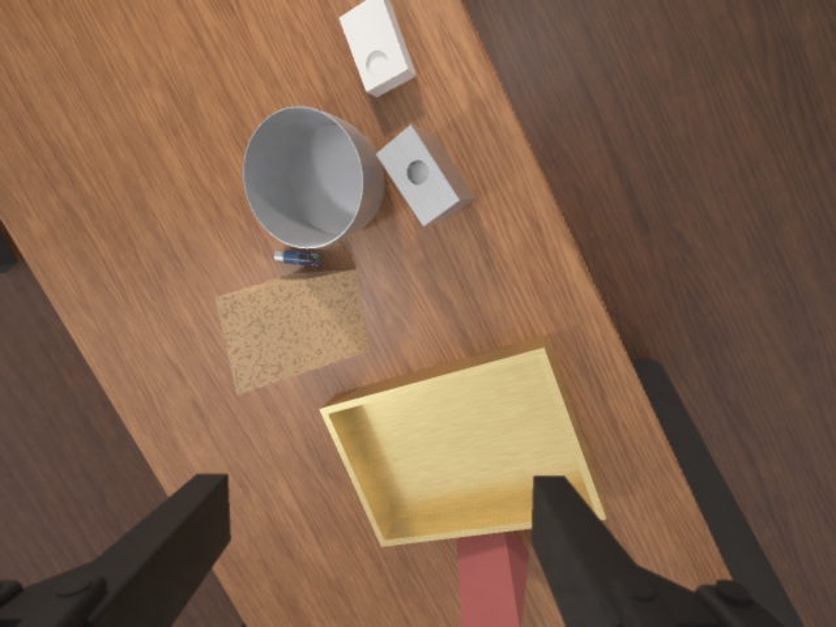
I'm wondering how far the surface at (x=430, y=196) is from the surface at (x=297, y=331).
0.181 meters
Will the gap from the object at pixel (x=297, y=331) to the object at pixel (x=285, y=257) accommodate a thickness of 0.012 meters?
nope
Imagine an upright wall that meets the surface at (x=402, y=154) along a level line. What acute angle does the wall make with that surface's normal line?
0°
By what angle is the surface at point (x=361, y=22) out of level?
0°
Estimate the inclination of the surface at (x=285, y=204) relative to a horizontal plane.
80°
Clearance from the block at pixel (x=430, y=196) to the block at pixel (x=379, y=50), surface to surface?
0.050 meters
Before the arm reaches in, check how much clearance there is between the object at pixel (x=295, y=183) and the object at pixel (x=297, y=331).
0.031 meters
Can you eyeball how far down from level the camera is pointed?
67°
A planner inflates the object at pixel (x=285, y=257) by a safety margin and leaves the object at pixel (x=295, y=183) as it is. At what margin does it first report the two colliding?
0.019 meters
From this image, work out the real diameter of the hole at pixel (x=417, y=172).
0.018 meters
